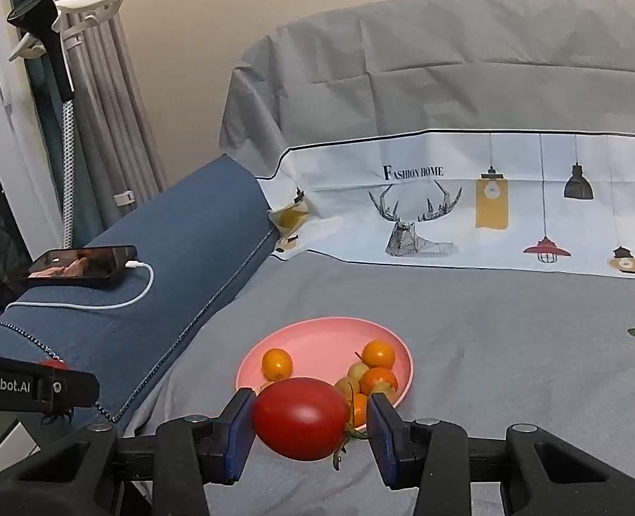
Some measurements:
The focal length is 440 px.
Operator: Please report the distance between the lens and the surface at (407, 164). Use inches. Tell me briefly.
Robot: Approximately 31.8 inches.
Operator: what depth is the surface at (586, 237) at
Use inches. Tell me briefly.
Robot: Approximately 25.7 inches.
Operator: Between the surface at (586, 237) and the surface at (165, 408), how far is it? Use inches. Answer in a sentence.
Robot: It's about 27.4 inches.
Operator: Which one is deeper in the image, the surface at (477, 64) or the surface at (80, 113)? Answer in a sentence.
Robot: That's the surface at (80, 113).
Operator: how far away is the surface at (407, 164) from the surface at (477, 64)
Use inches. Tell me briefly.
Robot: Roughly 9.3 inches.
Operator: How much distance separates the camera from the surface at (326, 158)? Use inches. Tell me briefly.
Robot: 33.3 inches or so.
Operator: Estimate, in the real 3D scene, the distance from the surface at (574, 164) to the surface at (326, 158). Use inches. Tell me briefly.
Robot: About 18.7 inches apart.
